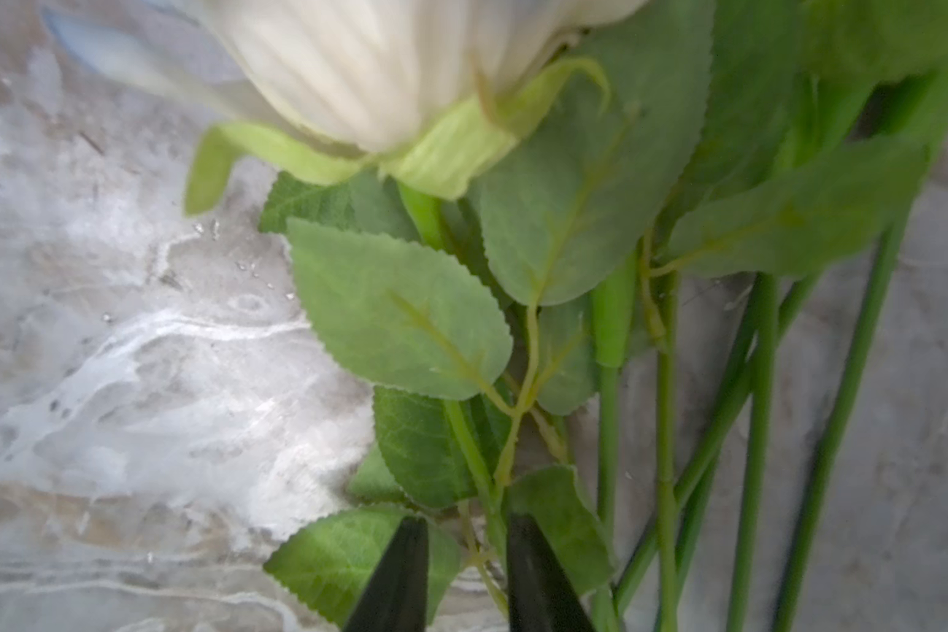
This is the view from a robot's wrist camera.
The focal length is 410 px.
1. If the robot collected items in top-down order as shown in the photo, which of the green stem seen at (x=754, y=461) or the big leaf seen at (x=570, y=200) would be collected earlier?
the big leaf
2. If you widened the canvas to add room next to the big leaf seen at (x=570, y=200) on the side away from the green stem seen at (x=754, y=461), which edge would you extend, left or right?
left
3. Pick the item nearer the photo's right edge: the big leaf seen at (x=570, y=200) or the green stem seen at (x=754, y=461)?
the green stem
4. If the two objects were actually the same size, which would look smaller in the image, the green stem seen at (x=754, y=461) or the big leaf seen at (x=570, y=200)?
the green stem
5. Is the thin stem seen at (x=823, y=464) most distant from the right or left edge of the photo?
left
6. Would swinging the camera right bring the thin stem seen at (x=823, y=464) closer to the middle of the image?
yes
